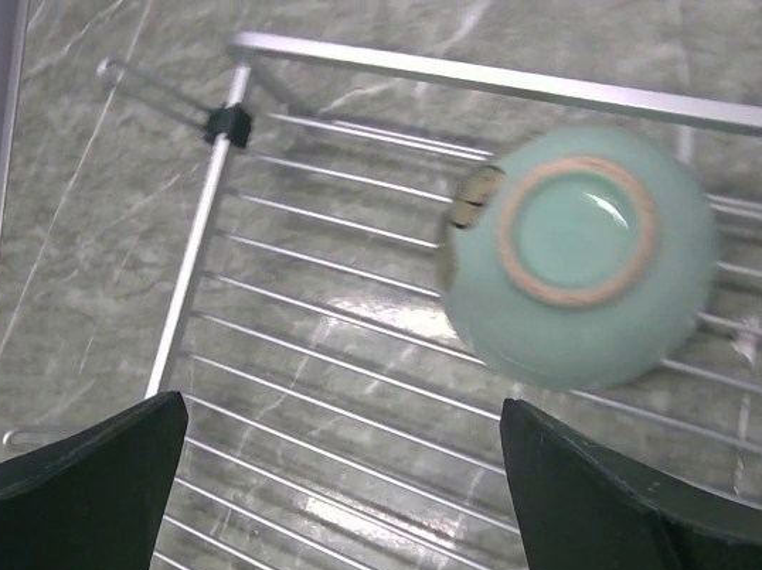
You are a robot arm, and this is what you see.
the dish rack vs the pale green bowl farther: dish rack
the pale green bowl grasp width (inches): 4.1
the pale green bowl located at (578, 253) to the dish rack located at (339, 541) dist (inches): 8.7
